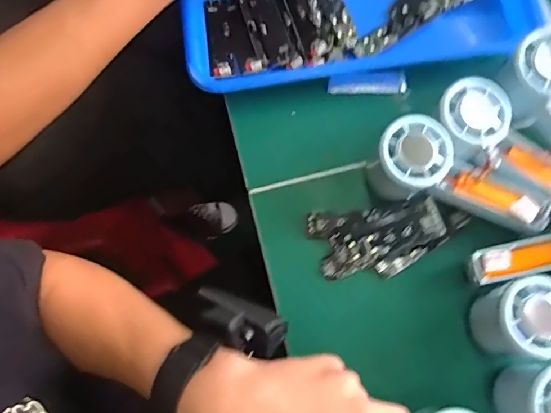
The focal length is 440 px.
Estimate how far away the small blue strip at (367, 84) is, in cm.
42.1
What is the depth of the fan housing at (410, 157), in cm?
37.1
